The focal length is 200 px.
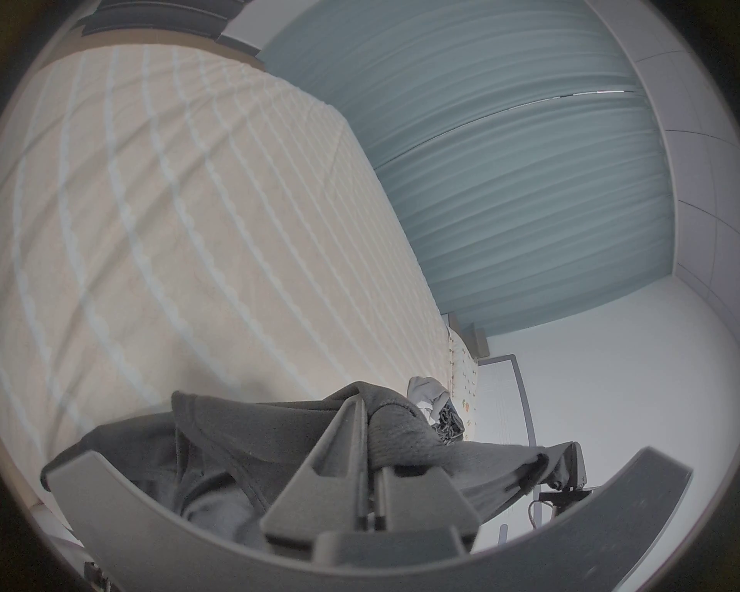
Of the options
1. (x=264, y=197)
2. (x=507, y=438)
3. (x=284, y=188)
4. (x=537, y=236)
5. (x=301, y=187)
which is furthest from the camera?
(x=537, y=236)

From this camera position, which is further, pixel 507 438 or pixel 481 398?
pixel 481 398

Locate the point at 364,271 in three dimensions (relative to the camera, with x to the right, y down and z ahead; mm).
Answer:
(-15, -71, 569)

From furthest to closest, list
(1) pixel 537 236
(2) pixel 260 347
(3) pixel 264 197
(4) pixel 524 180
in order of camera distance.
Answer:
(1) pixel 537 236, (4) pixel 524 180, (3) pixel 264 197, (2) pixel 260 347

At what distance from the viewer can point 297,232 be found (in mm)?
378

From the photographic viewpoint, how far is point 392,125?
1.095 metres

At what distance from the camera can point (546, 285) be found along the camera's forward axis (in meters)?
1.297

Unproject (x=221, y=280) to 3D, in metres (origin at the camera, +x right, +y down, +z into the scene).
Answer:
(-0.194, -0.021, 0.224)

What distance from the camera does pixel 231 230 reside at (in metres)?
0.251

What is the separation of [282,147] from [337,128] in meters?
0.534

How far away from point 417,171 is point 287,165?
1.118 m

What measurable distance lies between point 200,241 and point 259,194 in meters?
0.153

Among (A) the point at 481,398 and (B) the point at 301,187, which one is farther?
(A) the point at 481,398

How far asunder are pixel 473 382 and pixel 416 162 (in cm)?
159.0

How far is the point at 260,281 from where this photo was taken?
277 mm

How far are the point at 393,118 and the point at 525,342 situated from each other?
2.002 m

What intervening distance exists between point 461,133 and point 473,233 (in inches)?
27.18

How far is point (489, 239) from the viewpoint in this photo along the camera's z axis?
1292 millimetres

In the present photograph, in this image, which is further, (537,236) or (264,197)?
(537,236)

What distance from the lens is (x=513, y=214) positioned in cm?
115.2

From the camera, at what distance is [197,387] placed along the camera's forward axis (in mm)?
164

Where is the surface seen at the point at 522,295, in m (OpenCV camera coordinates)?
(1.275, -0.002, 1.410)

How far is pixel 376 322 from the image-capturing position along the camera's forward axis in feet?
1.799
